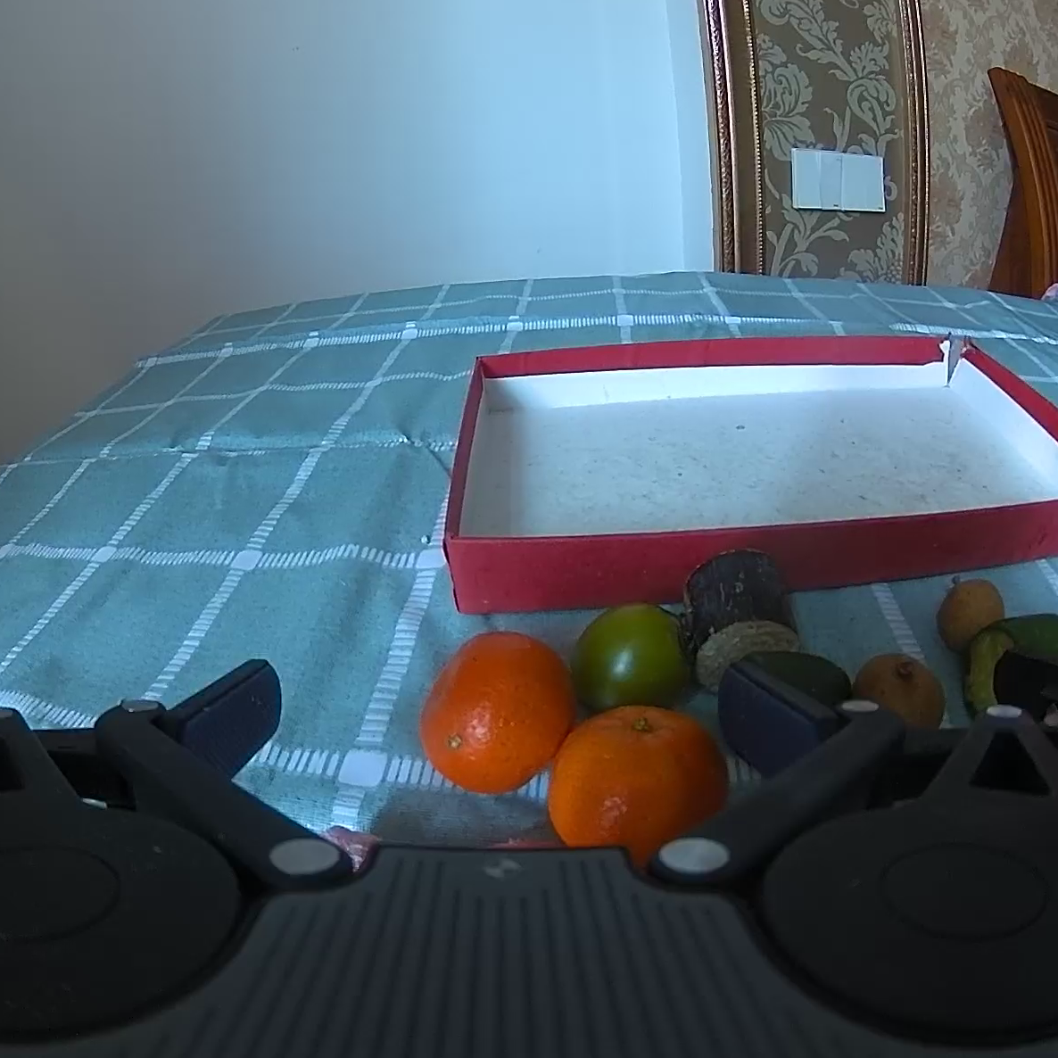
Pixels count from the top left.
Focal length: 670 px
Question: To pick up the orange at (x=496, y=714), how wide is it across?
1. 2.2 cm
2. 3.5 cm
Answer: 2.

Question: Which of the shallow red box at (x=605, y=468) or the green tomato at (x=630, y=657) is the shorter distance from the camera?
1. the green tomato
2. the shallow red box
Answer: 1.

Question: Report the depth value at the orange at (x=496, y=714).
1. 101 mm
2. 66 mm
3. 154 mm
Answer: 3.

